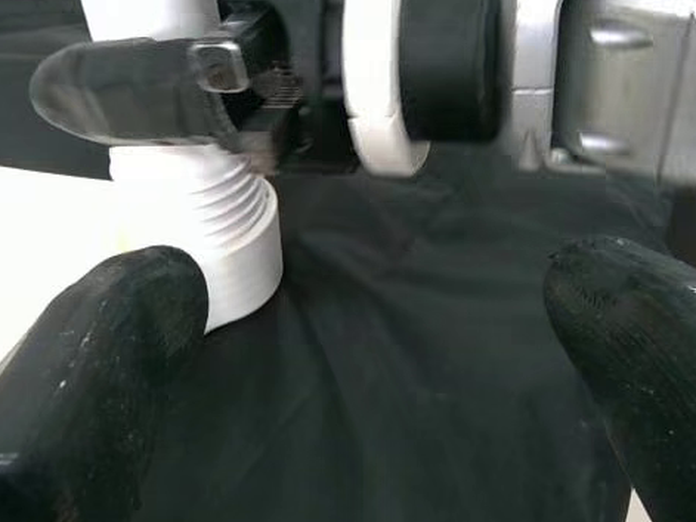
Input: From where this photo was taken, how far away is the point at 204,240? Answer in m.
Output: The depth is 0.200 m.
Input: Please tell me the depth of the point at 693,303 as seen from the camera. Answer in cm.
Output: 7.1 cm from the camera.
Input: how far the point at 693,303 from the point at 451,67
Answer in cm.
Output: Approximately 7.5 cm.
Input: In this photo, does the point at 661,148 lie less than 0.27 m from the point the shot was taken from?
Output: yes
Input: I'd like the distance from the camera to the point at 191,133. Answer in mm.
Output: It's 150 mm away.
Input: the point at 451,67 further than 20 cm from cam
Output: no
